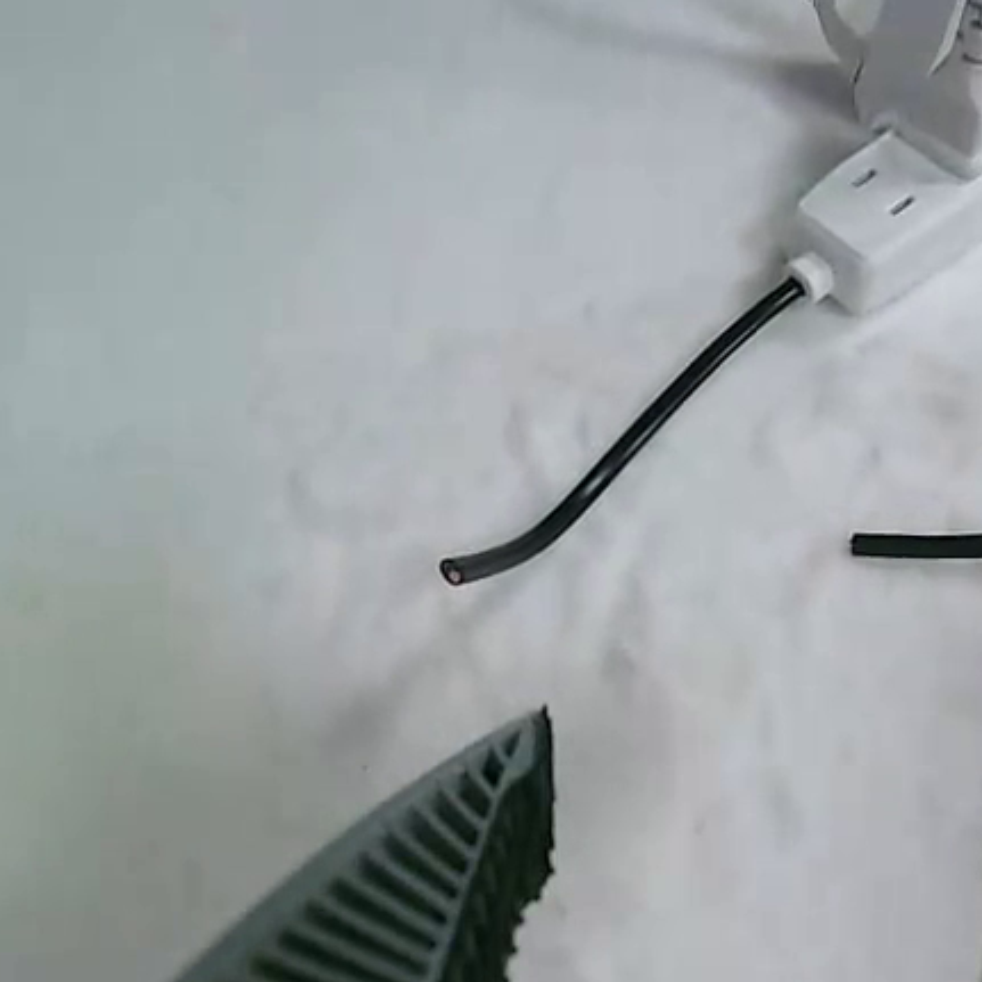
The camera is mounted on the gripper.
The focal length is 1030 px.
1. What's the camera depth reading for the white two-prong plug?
216 mm
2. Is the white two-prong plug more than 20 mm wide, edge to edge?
yep
